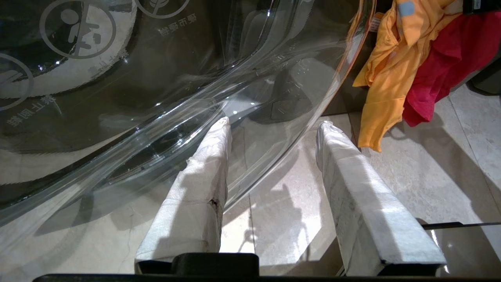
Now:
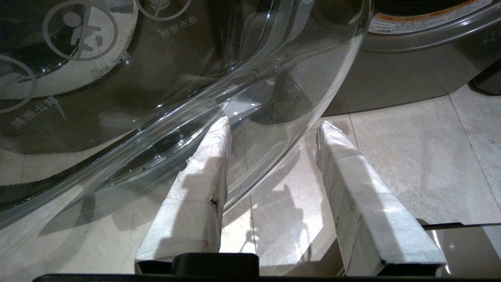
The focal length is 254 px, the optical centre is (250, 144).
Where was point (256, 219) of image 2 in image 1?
[255, 219]
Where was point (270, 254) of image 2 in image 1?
[269, 254]
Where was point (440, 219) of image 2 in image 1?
[438, 219]
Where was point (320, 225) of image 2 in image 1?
[319, 225]
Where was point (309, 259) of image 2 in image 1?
[308, 259]
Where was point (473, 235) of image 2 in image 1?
[472, 235]
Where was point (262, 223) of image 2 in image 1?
[261, 223]
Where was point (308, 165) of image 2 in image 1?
[307, 164]
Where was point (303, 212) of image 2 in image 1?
[302, 212]
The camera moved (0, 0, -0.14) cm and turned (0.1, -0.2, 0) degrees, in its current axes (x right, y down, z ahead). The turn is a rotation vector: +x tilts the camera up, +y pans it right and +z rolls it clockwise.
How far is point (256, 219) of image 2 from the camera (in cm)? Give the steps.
Match in image 1: (255, 219)
Lens distortion: small
Without the rotation = (255, 219) rotated by (-0.1, 0.2, 0) degrees = (256, 219)
Shift in x = 256 - 256 = 0 px, too small to triangulate
Depth by eye ~ 72.5 cm
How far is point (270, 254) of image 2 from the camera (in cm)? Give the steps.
Match in image 1: (269, 254)
Lens distortion: small
Without the rotation = (269, 254) rotated by (-0.1, 0.2, 0) degrees = (270, 255)
Shift in y = 255 - 254 = 1 px, too small to triangulate
Depth by eye ~ 69.0 cm
